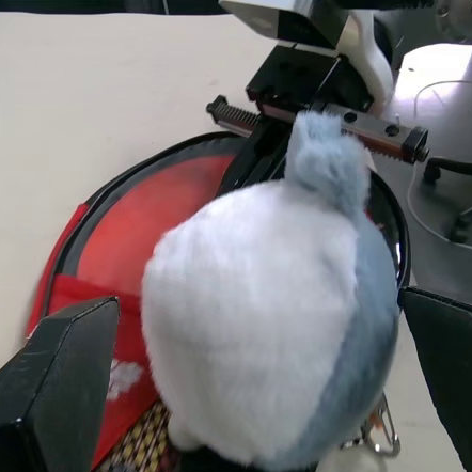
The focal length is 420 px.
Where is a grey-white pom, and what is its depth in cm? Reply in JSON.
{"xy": [268, 321], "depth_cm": 7.9}
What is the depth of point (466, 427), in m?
0.08
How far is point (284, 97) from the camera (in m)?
0.18
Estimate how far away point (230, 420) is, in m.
0.09
